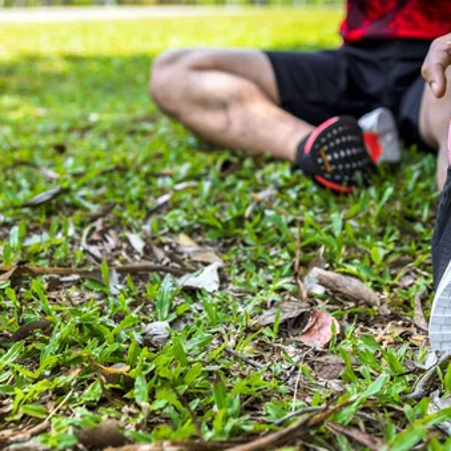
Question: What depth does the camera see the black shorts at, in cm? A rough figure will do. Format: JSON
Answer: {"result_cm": 245}

